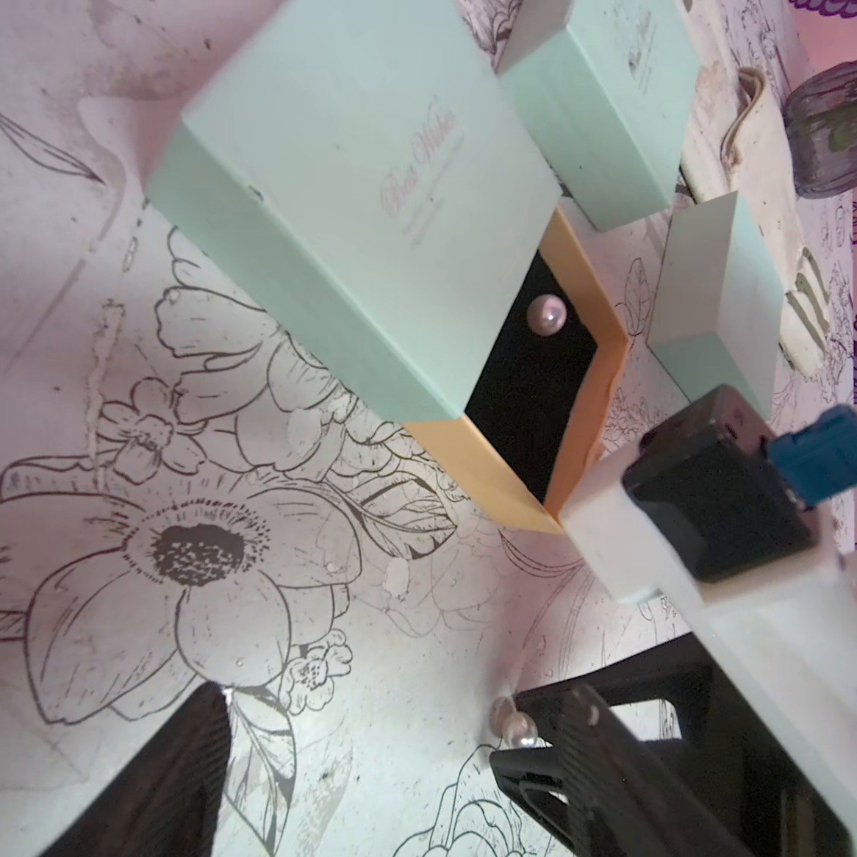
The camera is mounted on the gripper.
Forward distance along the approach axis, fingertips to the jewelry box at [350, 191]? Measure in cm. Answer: 6.8 cm from the fingertips.
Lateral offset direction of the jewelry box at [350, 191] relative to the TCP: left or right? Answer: I'm going with left.
